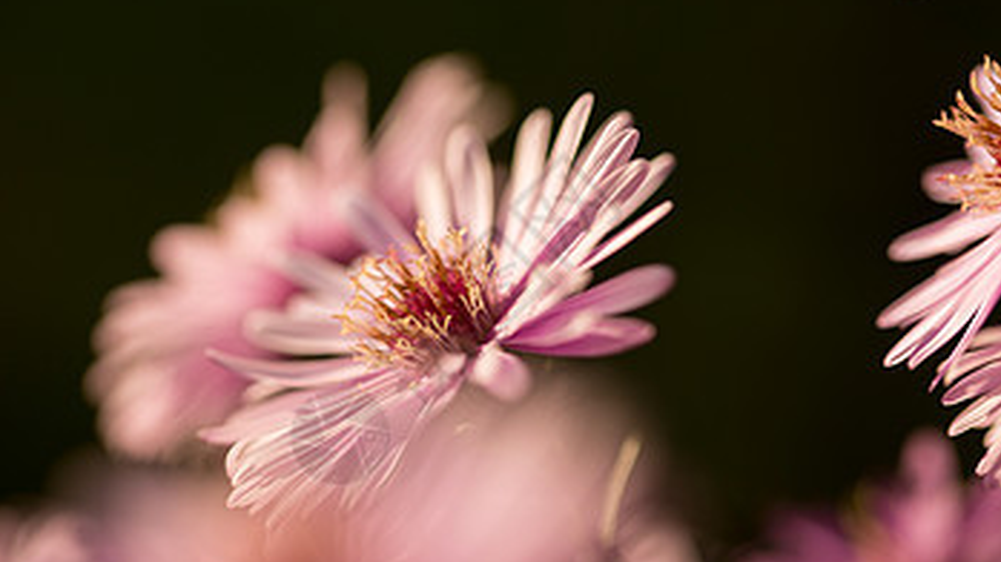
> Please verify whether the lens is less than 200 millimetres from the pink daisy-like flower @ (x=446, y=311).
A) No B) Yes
B
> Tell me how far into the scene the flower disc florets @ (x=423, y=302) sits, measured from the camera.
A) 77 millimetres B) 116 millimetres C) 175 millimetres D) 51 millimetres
C
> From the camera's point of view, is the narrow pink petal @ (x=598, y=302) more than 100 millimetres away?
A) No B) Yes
B
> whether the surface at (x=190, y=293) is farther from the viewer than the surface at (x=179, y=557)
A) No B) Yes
B
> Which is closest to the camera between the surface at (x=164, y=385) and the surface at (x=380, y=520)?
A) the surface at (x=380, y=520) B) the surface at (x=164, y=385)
A
